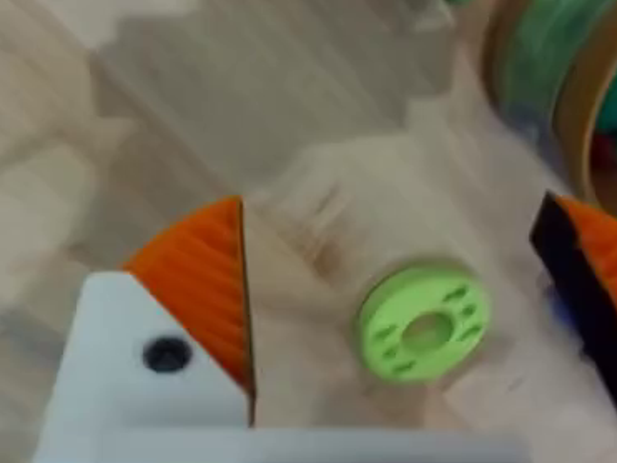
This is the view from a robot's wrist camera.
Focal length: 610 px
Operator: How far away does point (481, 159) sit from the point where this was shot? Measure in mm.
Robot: It's roughly 369 mm from the lens.
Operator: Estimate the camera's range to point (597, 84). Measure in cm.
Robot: About 25.7 cm.
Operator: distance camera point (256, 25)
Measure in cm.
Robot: Somewhere near 29.4 cm.
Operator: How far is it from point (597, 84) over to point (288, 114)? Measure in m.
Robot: Best guess: 0.142 m.
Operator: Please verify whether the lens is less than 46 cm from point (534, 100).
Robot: Yep.
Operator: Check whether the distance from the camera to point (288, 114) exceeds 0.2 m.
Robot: Yep.
